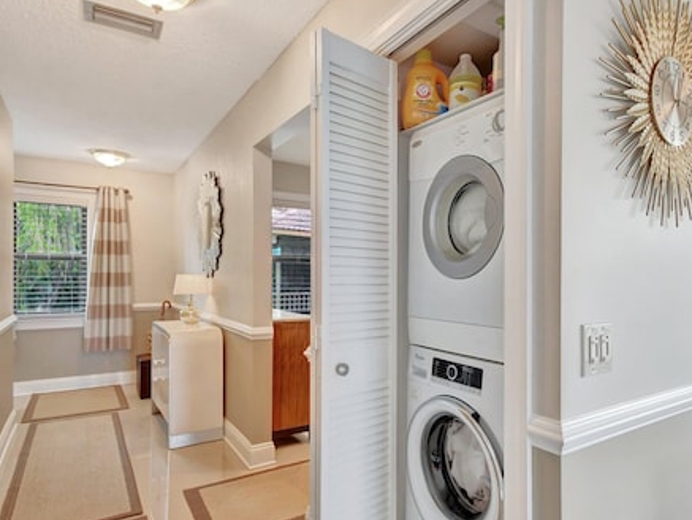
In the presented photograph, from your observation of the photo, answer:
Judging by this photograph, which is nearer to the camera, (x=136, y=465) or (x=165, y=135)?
(x=136, y=465)

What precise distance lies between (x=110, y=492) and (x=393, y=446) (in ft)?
6.54

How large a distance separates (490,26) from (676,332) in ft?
4.23

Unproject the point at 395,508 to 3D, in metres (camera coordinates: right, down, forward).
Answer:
(0.19, 0.93, 1.68)

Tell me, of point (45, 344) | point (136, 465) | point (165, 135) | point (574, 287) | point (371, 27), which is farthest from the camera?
point (45, 344)

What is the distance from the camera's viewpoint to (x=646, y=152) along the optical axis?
3.94 feet

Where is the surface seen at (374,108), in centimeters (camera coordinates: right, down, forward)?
(11, -53, 167)

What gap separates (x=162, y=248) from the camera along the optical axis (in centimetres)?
585

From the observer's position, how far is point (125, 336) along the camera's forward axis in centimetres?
548

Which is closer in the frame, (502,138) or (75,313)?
(502,138)

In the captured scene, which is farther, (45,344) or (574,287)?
(45,344)

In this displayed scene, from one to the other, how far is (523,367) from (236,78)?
268 cm

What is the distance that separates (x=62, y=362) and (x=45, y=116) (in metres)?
2.70

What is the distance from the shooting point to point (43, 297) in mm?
5400

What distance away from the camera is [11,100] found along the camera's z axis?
3.72m

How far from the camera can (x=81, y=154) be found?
203 inches

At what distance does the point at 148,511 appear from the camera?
2548 millimetres

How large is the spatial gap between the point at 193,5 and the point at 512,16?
1680 millimetres

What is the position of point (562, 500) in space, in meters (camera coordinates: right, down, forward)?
(0.51, 0.56, 1.00)

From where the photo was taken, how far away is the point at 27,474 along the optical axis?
3109 millimetres

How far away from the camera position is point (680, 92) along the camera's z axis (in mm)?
1279

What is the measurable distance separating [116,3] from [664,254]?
2524mm

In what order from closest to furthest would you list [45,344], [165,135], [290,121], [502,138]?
[502,138] → [290,121] → [165,135] → [45,344]
